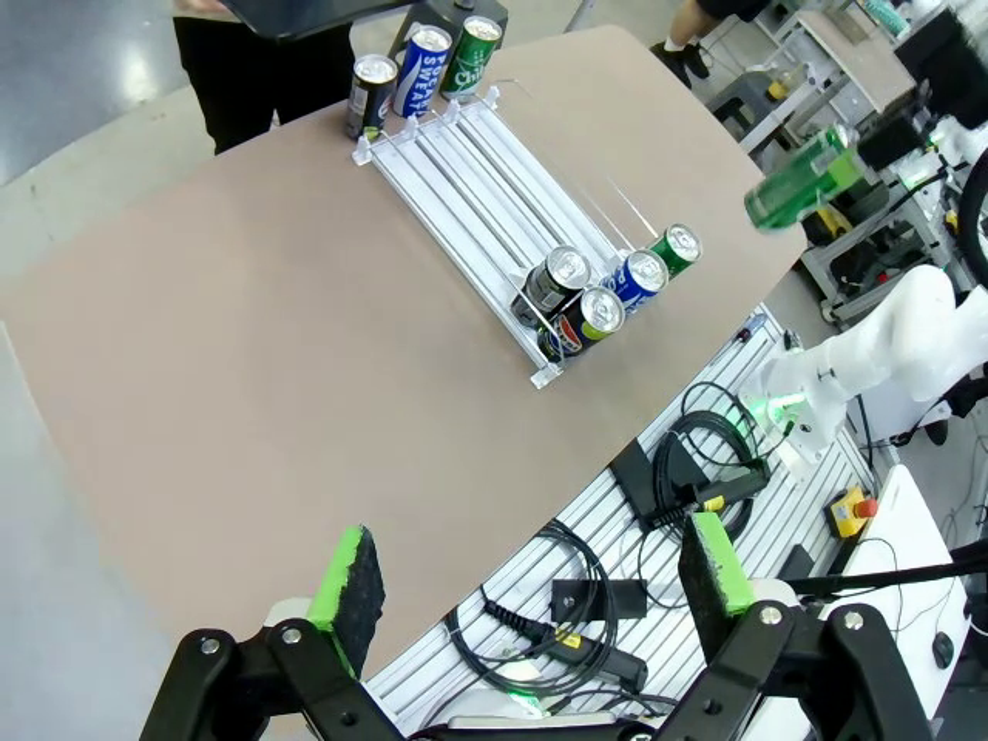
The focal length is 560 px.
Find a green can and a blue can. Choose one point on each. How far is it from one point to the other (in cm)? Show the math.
Green can: pixel (681, 247), depth ≈ 61.1 cm
Blue can: pixel (639, 278), depth ≈ 57.7 cm
Offset across the image ≈ 7.6 cm
Depth offset = 61.1 - 57.7 = 3.4 cm
Straight-line distance = sqrt(offset across the image^2 + depth offset^2) = sqrt(7.6^2 + 3.4^2) = 8.3 cm
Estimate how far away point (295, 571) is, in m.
0.51
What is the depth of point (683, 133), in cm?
91.6
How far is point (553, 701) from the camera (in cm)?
64.9
